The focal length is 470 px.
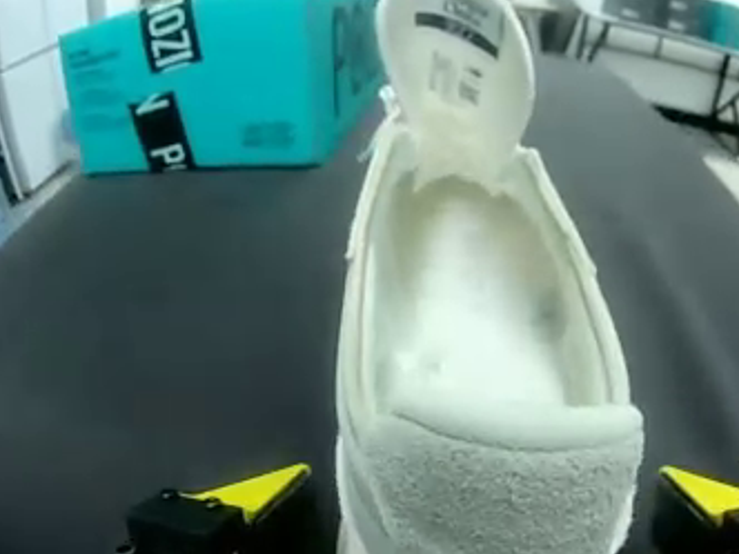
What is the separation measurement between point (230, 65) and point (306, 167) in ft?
0.37

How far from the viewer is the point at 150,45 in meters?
0.34

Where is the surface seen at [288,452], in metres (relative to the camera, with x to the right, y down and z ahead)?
(-0.037, 0.072, 0.186)

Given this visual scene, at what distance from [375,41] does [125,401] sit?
455 millimetres

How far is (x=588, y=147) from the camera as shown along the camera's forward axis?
42.6cm

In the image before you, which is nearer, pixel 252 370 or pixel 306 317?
pixel 252 370

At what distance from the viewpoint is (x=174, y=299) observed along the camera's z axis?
27.1cm

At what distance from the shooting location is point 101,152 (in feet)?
1.38

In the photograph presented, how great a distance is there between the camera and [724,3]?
5.884 ft

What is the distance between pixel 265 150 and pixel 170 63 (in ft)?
0.40

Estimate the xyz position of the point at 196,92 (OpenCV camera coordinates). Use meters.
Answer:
(-0.157, -0.156, 0.367)

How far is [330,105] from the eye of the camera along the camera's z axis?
0.40 m

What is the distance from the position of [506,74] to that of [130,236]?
31.1 centimetres

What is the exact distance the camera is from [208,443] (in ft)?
0.63

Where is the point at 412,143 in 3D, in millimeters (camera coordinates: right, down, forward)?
(12, -40, 137)

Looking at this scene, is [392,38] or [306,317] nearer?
[392,38]

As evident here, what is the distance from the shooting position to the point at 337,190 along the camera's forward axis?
1.192 ft

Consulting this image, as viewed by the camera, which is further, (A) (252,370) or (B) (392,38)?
(A) (252,370)

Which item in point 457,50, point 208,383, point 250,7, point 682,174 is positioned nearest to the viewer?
point 457,50

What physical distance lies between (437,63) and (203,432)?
0.18 m

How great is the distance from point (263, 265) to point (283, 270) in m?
0.01

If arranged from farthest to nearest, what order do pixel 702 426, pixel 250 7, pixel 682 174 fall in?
pixel 682 174 > pixel 250 7 > pixel 702 426

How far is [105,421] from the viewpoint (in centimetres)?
20.2
